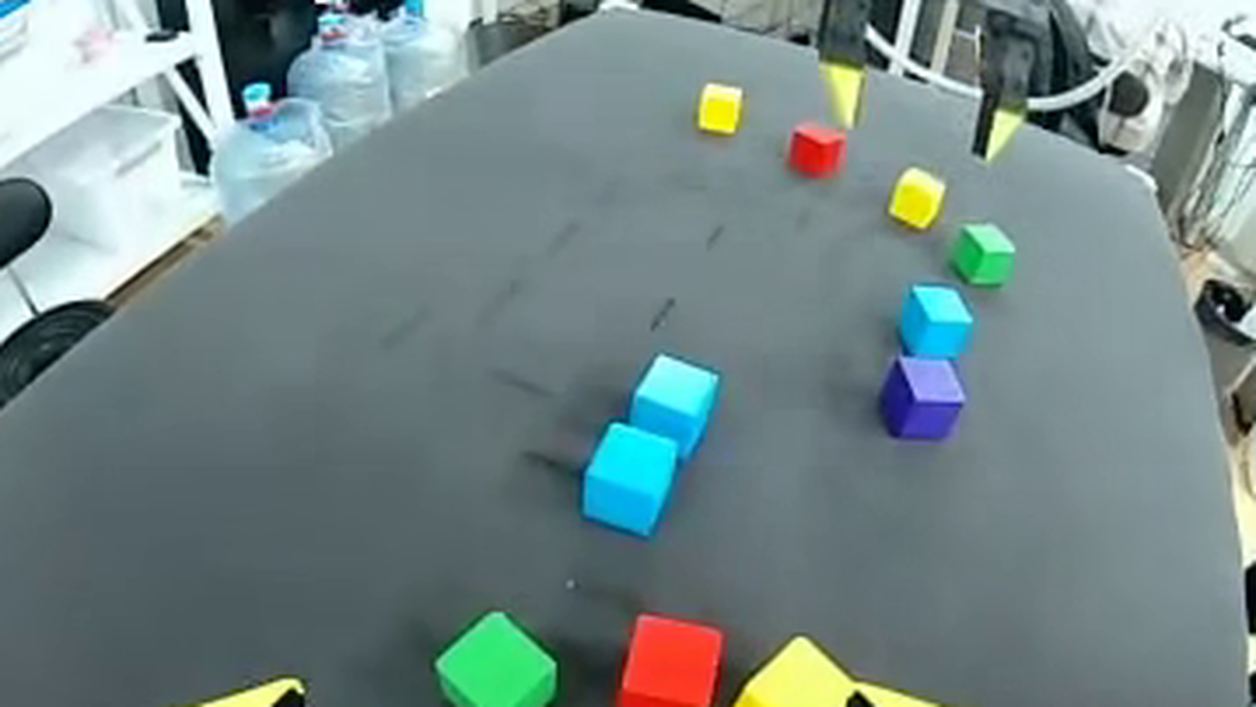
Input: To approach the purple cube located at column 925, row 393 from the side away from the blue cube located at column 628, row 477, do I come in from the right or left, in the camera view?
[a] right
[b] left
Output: a
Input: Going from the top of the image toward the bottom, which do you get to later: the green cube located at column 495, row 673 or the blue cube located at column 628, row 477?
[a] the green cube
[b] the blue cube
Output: a
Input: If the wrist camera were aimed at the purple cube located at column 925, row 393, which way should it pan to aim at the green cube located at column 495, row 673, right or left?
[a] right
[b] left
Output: b
